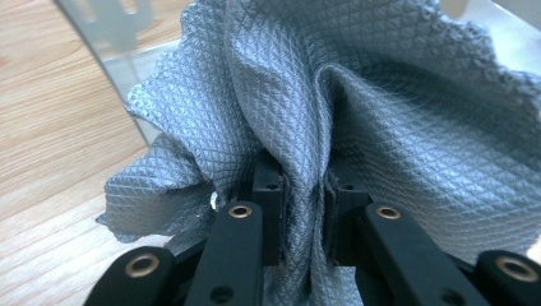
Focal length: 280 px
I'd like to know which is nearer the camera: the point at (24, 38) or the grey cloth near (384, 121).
The grey cloth near (384, 121), by the look of it.
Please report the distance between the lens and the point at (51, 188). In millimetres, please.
Roughly 122 mm.
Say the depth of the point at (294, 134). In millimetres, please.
Somewhere near 84 mm.
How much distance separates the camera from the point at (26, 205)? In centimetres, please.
The depth is 11.7 cm.
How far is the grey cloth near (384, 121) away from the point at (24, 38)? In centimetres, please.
Looks like 21.6 cm.
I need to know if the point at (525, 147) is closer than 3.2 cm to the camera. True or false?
false
